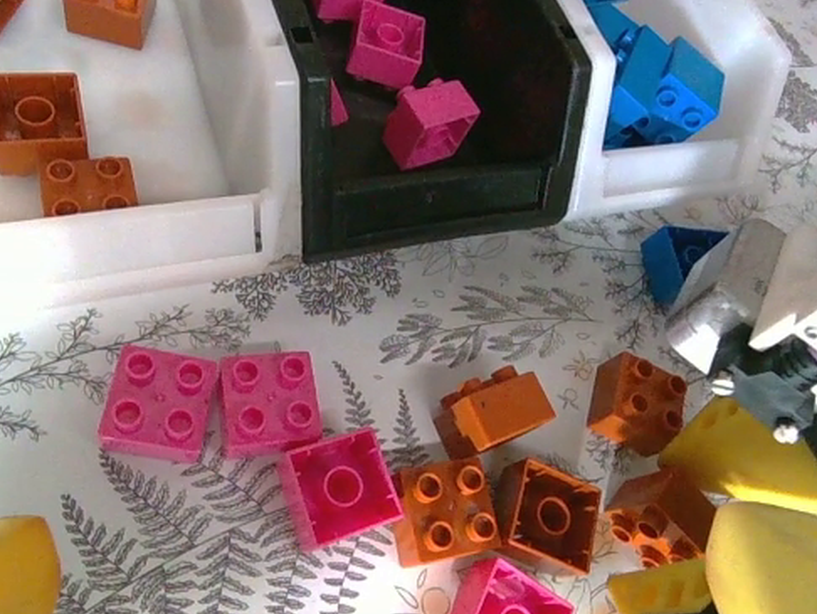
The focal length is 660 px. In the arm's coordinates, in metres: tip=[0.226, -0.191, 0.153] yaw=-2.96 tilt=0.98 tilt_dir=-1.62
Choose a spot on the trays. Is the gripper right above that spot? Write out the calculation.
Trays: at (431, 211)
Spot straight below the gripper: (244, 604)
Offset right in the picture ~ 0.055 m
Offset up in the picture ~ 0.137 m
Picture right, in the arm's axes = (cos(yaw), sin(yaw)) = (cos(-2.96), sin(-2.96)) = (-0.984, -0.181)
Picture up, in the arm's axes = (-sin(yaw), cos(yaw)) = (0.181, -0.984)
Move = offset right * picture right + offset up * picture up = 0.055 * (-0.984, -0.181) + 0.137 * (0.181, -0.984) = (-0.029, -0.145) m
Target = tip + move = (0.226, -0.191) + (-0.029, -0.145) = (0.197, -0.336) m
Length of the move = sqrt((-0.029)**2 + (-0.145)**2) = 0.148 m
Lined up (within 0.02 m)? 0.148 >= 0.02, so no
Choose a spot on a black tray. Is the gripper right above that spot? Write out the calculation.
Black tray: at (498, 0)
Spot straight below the gripper: (244, 604)
Offset right in the picture ~ 0.080 m
Offset up in the picture ~ 0.234 m
Picture right, in the arm's axes = (cos(yaw), sin(yaw)) = (cos(-2.96), sin(-2.96)) = (-0.984, -0.181)
Picture up, in the arm's axes = (-sin(yaw), cos(yaw)) = (0.181, -0.984)
Move = offset right * picture right + offset up * picture up = 0.080 * (-0.984, -0.181) + 0.234 * (0.181, -0.984) = (-0.036, -0.245) m
Target = tip + move = (0.226, -0.191) + (-0.036, -0.245) = (0.190, -0.436) m
Length of the move = sqrt((-0.036)**2 + (-0.245)**2) = 0.248 m
Lined up (within 0.02 m)? 0.248 >= 0.02, so no
